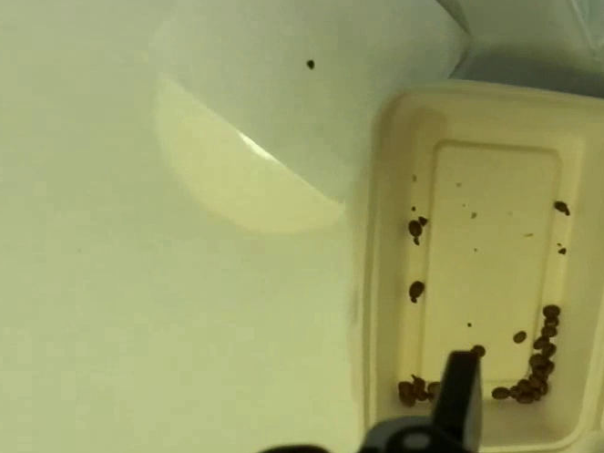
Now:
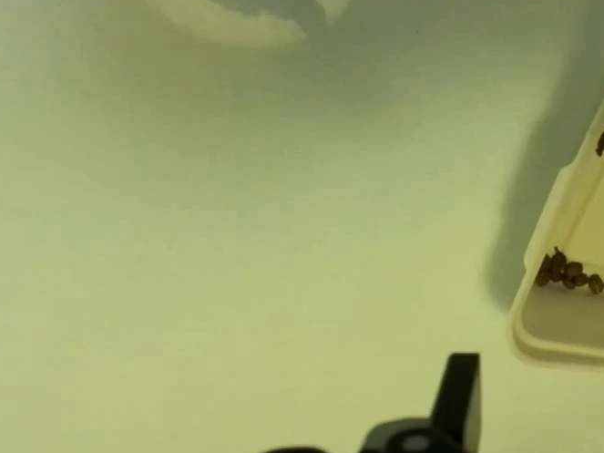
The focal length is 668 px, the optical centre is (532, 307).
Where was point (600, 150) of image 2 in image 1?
[414, 299]
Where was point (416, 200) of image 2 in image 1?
[285, 367]
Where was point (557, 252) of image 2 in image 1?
[415, 378]
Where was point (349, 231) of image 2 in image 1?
[243, 400]
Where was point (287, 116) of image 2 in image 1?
[172, 336]
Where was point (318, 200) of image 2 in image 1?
[212, 384]
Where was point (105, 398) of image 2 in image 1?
out of view
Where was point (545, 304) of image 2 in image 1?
hidden
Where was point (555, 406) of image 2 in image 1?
out of view
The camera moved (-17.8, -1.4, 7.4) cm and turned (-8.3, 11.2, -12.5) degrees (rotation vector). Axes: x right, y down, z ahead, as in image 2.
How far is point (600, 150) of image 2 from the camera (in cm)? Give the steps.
In image 1: (414, 299)
Lens distortion: small
Corrected for the turn = (414, 299) rotated by (8.3, -11.2, 12.5) degrees = (286, 156)
Disparity in x = 286 - 600 = -314 px
Pixels from centre = 286 - 532 = -246 px
Depth = (focal length * move right - pixels from centre * move ahead) / disparity = (668 * (-17.8) - (-246) * 7.4) / (-314) = (-11890.4 - (-1820.4)) / (-314) = -10070 / (-314) = 32.1 cm
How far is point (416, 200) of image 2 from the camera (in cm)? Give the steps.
In image 1: (285, 367)
Lens distortion: small
Corrected for the turn = (285, 367) rotated by (8.3, -11.2, 12.5) degrees = (125, 196)
Disparity in x = 125 - 416 = -291 px
Pixels from centre = 125 - 532 = -407 px
Depth = (focal length * move right - pixels from centre * move ahead) / disparity = (668 * (-17.8) - (-407) * 7.4) / (-291) = (-11890.4 - (-3011.8)) / (-291) = -8878.6 / (-291) = 30.5 cm
